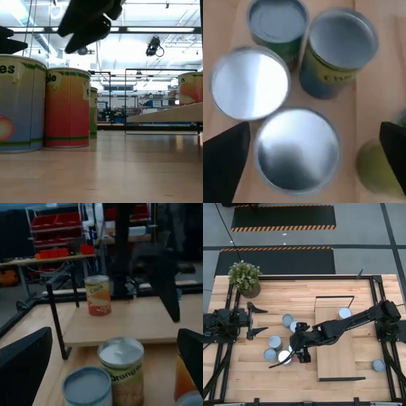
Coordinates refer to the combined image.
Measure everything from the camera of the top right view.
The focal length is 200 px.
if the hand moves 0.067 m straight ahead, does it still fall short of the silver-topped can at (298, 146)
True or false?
false
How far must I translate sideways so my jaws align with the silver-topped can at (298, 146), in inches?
left 0.5 in
